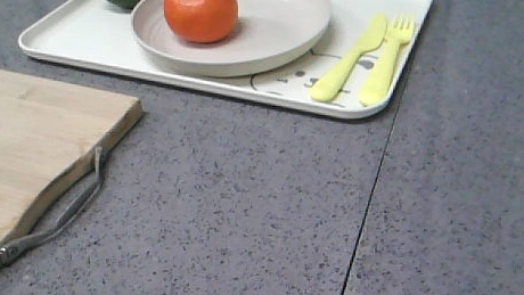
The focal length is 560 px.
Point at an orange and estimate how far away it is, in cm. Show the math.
Position in the image: (201, 1)
Edges: (164, 7), (237, 7)
Size in the image = 237 - 164 = 73 px
Real size ≈ 6.8 cm
Distance = focal length · real size / size in the image = 560 · 6.8 / 73 = 52.2 cm
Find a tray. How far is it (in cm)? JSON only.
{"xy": [68, 38], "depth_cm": 58.3}
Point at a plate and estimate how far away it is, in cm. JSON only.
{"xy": [284, 18], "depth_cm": 59.5}
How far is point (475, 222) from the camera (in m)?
0.37
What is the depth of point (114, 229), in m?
0.38
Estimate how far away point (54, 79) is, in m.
0.53
